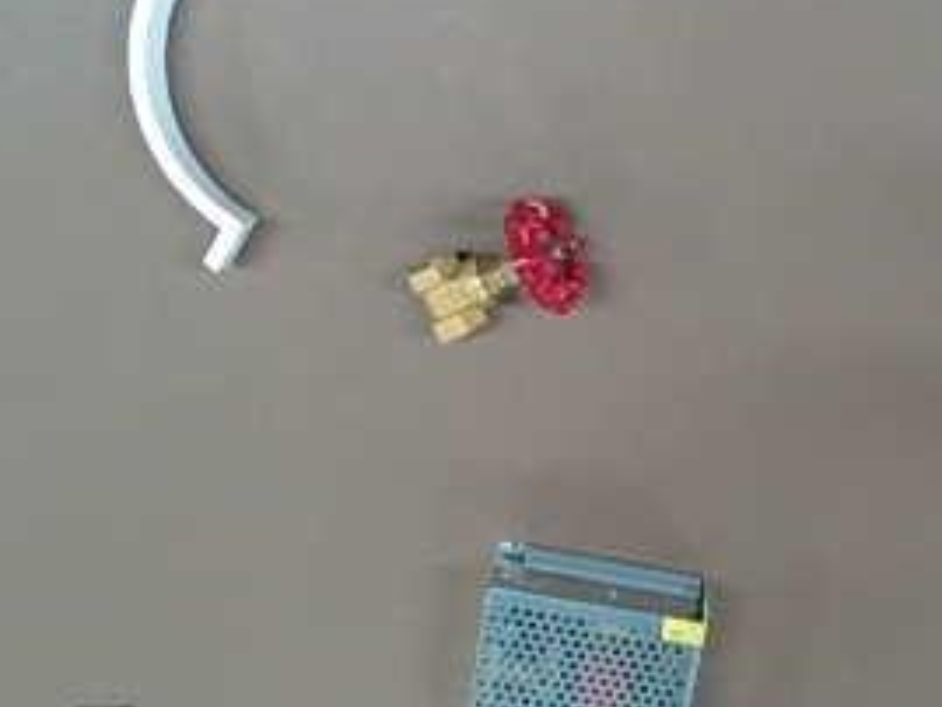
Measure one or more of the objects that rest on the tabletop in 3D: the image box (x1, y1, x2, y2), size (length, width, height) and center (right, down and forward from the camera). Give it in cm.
- brass valve: [410, 196, 592, 343]; [7.4, 4.8, 4.4]; [1.2, -3.5, 59.0] cm

